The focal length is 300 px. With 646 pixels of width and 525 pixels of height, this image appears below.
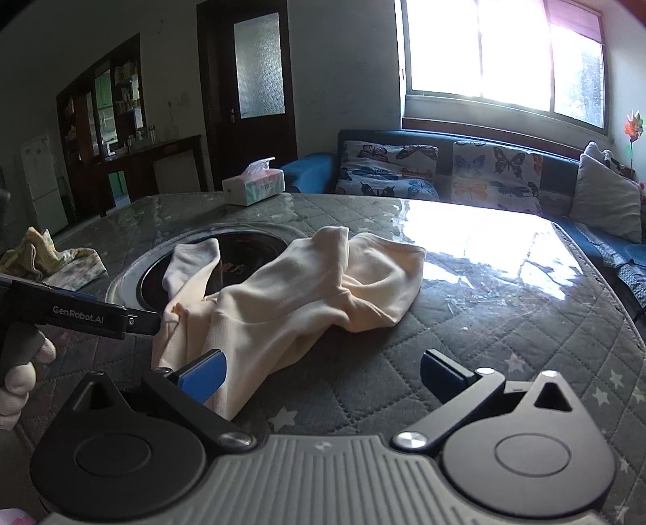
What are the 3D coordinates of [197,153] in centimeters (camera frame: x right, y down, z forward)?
(-113.7, -113.6, 237.3)

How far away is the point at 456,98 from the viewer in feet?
6.841

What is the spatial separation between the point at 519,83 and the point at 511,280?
8.988 feet

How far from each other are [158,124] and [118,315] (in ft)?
9.975

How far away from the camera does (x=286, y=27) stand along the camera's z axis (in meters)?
1.619

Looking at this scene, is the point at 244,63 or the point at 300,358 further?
the point at 244,63

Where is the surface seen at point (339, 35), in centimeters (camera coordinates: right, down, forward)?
(11.4, -170.1, 157.4)

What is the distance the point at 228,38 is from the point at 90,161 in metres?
2.787

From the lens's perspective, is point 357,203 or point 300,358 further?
point 357,203

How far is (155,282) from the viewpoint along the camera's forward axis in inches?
15.22

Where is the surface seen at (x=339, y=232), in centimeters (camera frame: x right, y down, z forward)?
(1.7, -4.8, 31.0)

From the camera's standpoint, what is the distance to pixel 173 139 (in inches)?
91.14

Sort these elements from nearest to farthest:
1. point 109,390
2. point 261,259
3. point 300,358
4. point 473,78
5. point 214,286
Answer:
point 109,390, point 300,358, point 214,286, point 261,259, point 473,78

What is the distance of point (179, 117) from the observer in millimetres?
2237

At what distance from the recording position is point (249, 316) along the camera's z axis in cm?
24.9

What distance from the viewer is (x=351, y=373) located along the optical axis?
0.237m

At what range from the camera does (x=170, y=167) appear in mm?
2520

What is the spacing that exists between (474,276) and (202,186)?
8.881ft

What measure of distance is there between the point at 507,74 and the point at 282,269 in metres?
2.907

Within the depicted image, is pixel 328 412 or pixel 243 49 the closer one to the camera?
pixel 328 412

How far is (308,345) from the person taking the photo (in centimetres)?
24.9

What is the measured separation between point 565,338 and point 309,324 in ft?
0.888

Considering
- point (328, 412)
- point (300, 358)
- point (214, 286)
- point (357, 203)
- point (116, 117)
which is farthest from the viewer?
point (116, 117)
